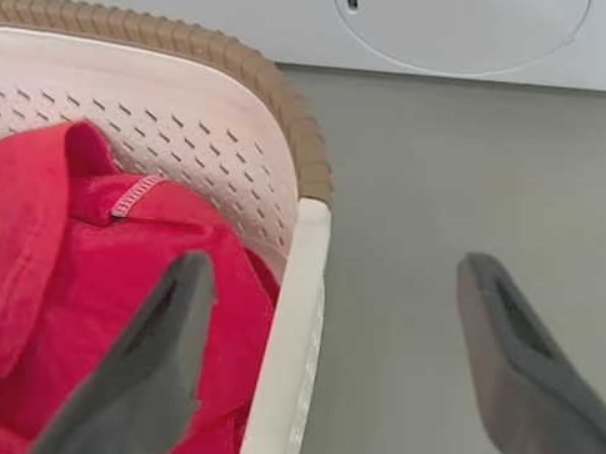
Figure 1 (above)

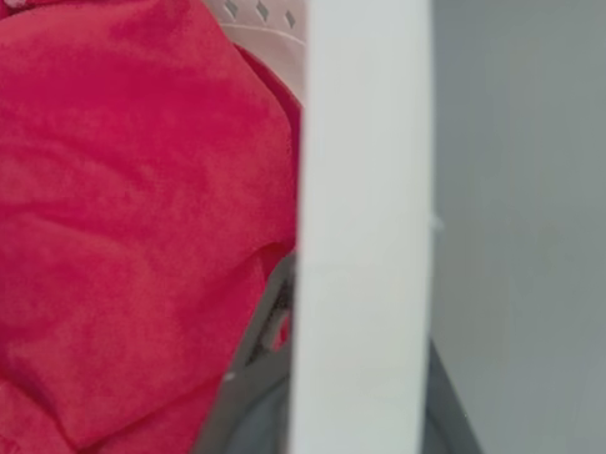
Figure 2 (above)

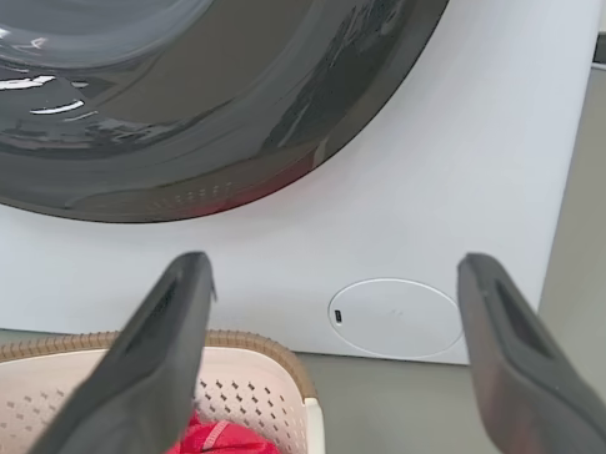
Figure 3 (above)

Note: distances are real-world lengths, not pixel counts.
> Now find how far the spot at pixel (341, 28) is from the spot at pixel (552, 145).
6.9 inches.
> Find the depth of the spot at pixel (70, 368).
18.3 inches.
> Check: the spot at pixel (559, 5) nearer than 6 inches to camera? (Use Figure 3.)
Nope.
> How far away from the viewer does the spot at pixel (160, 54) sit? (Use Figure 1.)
9.6 inches.
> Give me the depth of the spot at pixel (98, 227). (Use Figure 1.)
10.8 inches.
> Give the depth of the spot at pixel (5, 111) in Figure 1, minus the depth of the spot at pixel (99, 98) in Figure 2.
5.3 inches.
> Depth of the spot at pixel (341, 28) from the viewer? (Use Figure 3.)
12.5 inches.
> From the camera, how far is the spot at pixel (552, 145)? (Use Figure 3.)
15.8 inches.
